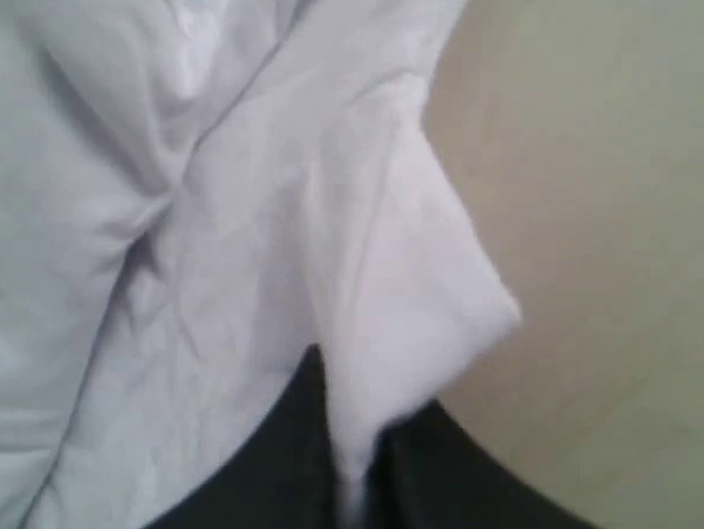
pixel (204, 162) z-depth: 0.146 m
lens-to-pixel (602, 124) distance: 0.116 m
pixel (462, 75) range from camera: 0.124 m
distance camera to pixel (579, 380): 0.122 m
pixel (443, 94) camera depth: 0.126 m
viewer distance to pixel (602, 338): 0.119 m
